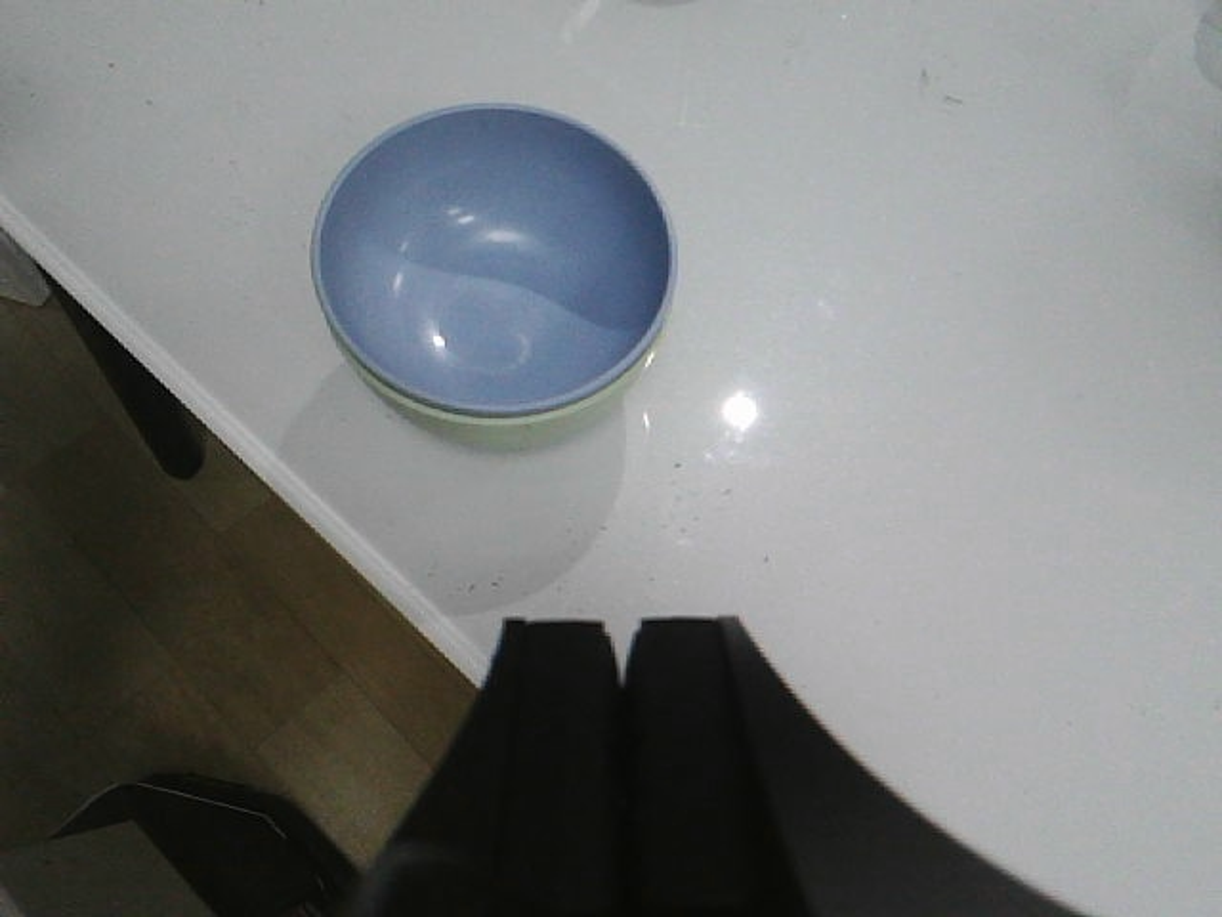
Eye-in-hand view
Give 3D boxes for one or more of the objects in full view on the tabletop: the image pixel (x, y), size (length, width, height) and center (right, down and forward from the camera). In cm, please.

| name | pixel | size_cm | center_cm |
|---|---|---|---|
| blue bowl | [472, 262] | [13.2, 12.4, 7.8] | [-4.7, -6.2, 37.7] |

